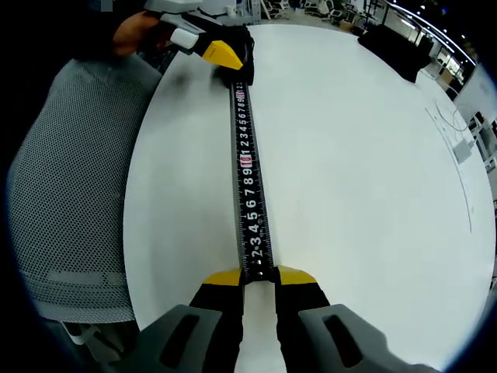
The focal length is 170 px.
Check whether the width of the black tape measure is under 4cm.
yes

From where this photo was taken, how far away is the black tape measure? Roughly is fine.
13cm

